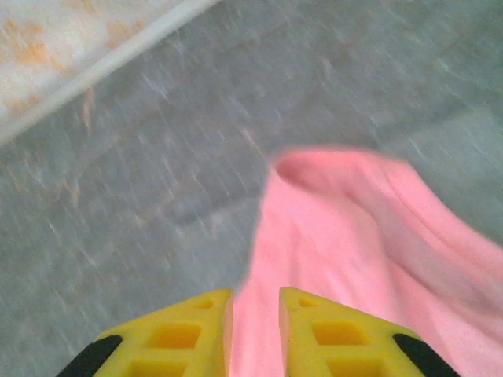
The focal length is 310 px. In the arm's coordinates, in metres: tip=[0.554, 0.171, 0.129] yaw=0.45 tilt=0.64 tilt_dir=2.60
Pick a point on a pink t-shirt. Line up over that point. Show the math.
Pink t-shirt: pixel (338, 236)
Spot straight below the gripper: (319, 254)
Gap right in the image ≈ 0.011 m
Gap up in the image ≈ 0.012 m
Image right, in the arm's axes = (cos(yaw), sin(yaw)) = (cos(0.45), sin(0.45)) = (0.900, 0.435)
Image up, in the arm's axes = (-sin(yaw), cos(yaw)) = (-0.435, 0.900)
Move = gap right · image right + gap up · image up = 0.011 · (0.900, 0.435) + 0.012 · (-0.435, 0.900) = (0.005, 0.016) m
Goal = tip + move = (0.554, 0.171) + (0.005, 0.016) = (0.559, 0.187) m
Distance to move = √(0.005² + 0.016²) = 0.017 m
Lined up before moving (within 0.02 m)? 0.017 < 0.02, so yes
